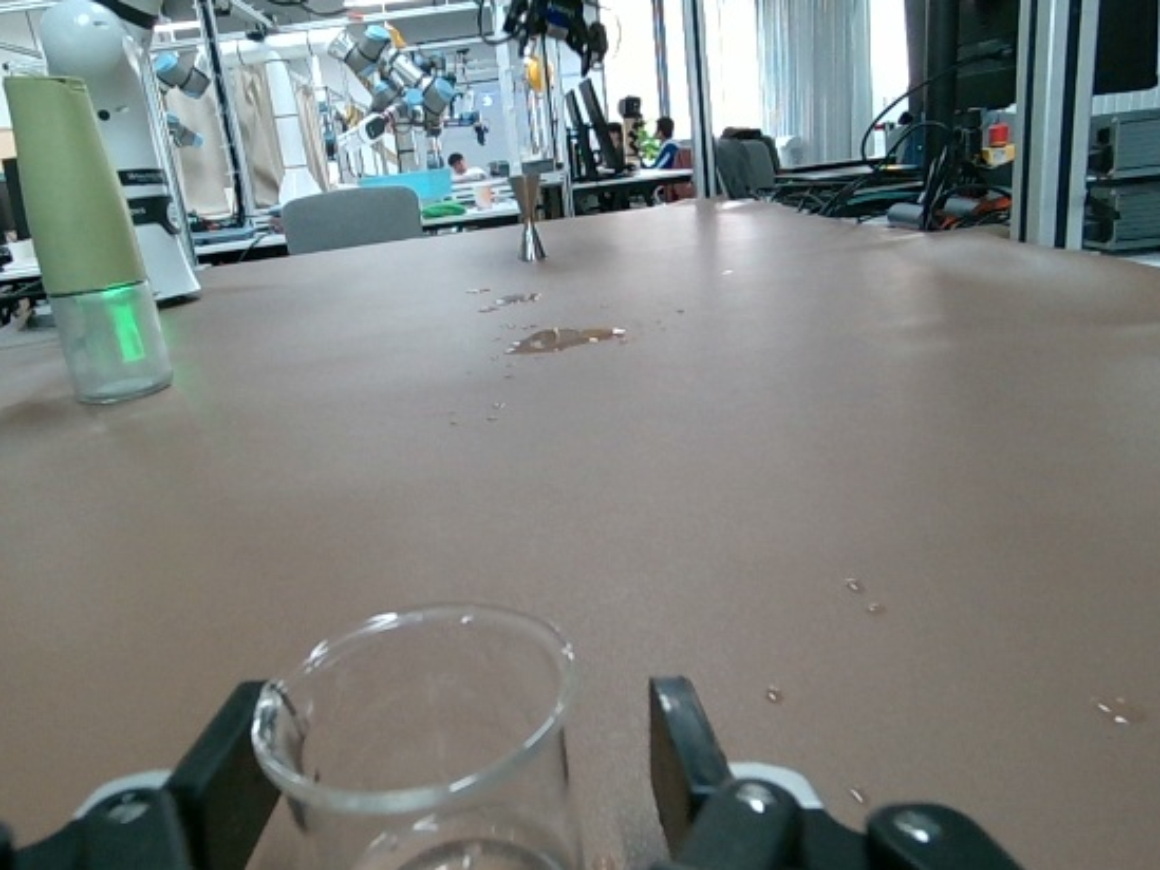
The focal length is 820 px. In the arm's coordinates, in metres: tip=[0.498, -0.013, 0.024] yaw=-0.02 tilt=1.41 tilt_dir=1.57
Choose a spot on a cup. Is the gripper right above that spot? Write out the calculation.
Cup: at (415, 740)
Spot straight below the gripper: (487, 837)
Offset right in the image ~ -0.014 m
Offset up in the image ~ 0.013 m
Image right, in the arm's axes = (cos(yaw), sin(yaw)) = (cos(-0.02), sin(-0.02)) = (1.000, -0.020)
Image up, in the arm's axes = (-sin(yaw), cos(yaw)) = (0.020, 1.000)
Move = offset right * image right + offset up * image up = -0.014 * (1.000, -0.020) + 0.013 * (0.020, 1.000) = (-0.014, 0.013) m
Target = tip + move = (0.498, -0.013) + (-0.014, 0.013) = (0.484, 0.000) m
Distance to move = sqrt((-0.014)**2 + 0.013**2) = 0.019 m
Lined up (within 0.02 m)? 0.019 < 0.02, so yes
